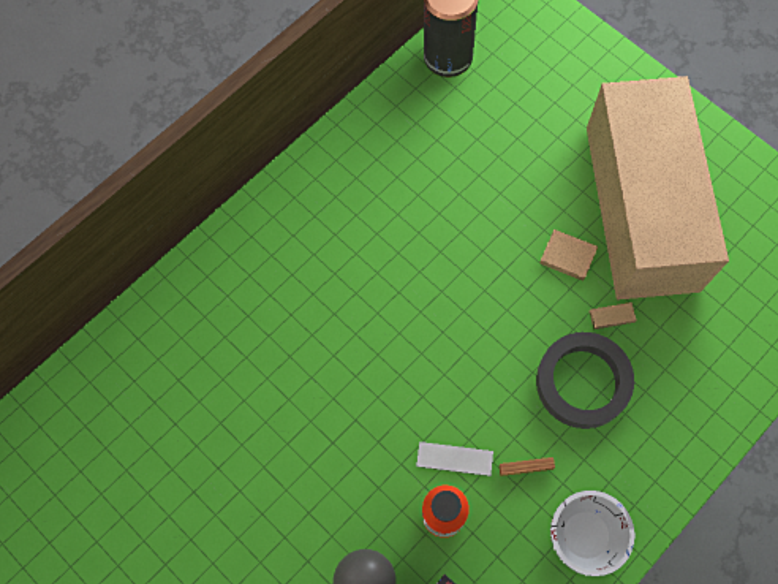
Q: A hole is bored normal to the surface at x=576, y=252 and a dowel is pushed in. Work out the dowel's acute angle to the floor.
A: 90°.
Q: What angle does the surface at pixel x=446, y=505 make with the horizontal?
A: 0°.
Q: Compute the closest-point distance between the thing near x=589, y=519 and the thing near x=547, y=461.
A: 0.04 meters.
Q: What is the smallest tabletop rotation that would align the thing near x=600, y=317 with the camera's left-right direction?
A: 9°.
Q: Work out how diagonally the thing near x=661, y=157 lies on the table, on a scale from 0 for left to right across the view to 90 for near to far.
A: 85°.
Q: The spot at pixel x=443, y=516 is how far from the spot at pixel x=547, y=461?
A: 0.16 meters.
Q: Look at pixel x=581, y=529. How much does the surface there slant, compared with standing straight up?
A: 90°.
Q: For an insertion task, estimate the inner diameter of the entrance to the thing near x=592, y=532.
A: 0.08 meters.
